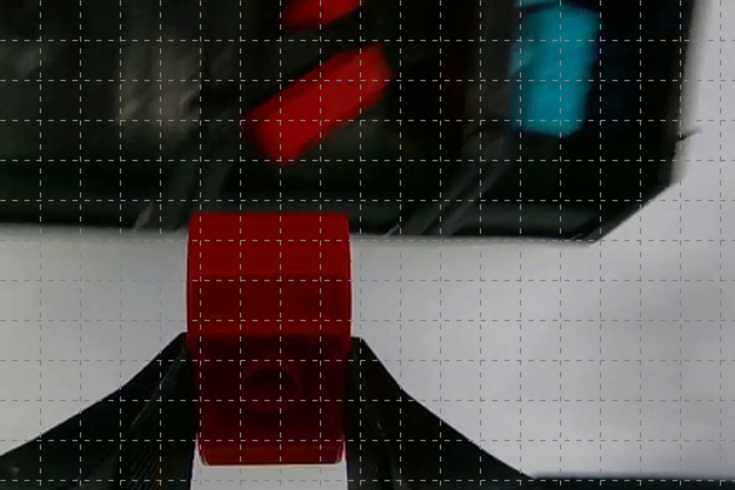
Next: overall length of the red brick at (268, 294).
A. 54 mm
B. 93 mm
A
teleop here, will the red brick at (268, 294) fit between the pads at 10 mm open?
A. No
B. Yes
A
